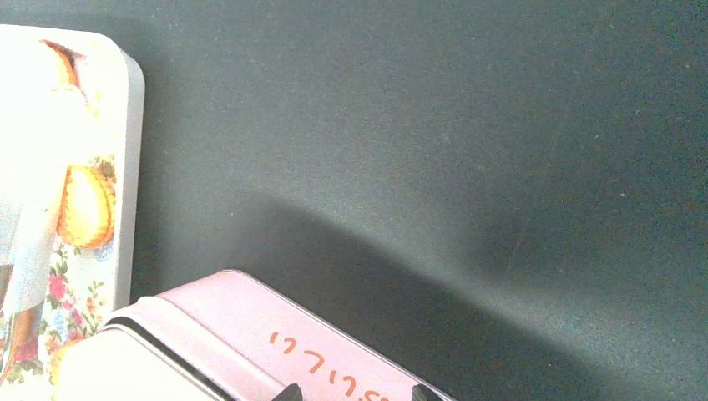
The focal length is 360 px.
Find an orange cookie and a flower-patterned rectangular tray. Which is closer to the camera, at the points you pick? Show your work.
Orange cookie: pixel (87, 209), depth ~ 19.8 cm
Flower-patterned rectangular tray: pixel (87, 286), depth ~ 22.2 cm
Compare the depths: 19.8 < 22.2
Closer to the camera: orange cookie
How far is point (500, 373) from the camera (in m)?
0.135
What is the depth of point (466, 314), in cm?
13.8
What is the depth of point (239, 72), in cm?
16.8
